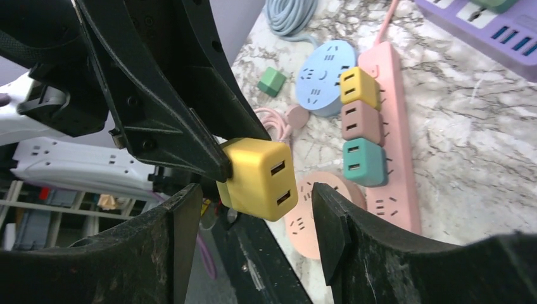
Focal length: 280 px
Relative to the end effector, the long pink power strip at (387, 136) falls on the right.
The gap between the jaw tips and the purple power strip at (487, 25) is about 26.4 cm.
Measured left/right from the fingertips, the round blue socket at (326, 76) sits 8.9 cm to the right.
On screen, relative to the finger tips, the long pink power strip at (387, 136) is higher.
